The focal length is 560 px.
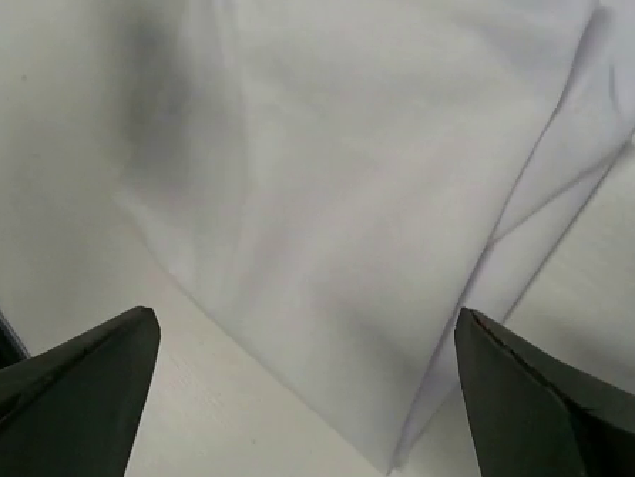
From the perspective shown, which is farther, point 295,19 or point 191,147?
point 191,147

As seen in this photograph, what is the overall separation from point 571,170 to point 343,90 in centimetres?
10.7

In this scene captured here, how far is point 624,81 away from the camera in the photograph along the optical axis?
0.615 feet

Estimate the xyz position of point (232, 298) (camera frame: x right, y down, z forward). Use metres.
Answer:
(-0.047, 0.034, 0.312)

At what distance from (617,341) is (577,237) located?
0.039 m

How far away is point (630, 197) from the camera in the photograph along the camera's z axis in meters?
0.188

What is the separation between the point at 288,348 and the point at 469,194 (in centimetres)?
12.5

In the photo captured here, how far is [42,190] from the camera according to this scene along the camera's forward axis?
43.4cm

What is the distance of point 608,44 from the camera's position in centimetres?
18.9

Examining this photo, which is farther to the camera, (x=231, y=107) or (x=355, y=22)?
(x=231, y=107)

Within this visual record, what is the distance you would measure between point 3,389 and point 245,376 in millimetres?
229

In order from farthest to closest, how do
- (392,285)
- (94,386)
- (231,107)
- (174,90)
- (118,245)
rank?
(118,245) > (174,90) > (231,107) > (392,285) > (94,386)

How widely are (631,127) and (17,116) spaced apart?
1.439 feet

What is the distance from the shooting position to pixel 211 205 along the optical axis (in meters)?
0.317

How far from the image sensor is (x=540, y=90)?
20.4 cm

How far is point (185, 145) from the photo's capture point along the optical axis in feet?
1.071

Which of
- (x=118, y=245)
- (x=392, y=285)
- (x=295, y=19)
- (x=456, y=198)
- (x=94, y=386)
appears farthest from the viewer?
(x=118, y=245)

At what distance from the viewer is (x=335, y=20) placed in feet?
0.843

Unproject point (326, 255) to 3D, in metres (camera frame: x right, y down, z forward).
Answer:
(0.005, 0.008, 0.270)

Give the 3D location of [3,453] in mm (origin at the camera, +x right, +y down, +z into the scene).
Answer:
(-45, 31, 79)

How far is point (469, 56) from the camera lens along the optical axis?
8.65 inches

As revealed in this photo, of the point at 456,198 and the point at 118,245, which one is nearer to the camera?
the point at 456,198

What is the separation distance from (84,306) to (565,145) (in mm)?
345
